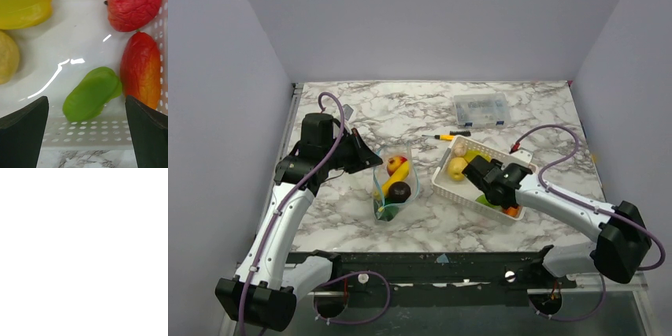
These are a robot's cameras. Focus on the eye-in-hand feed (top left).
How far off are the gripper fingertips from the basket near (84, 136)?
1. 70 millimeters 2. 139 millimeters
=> 1
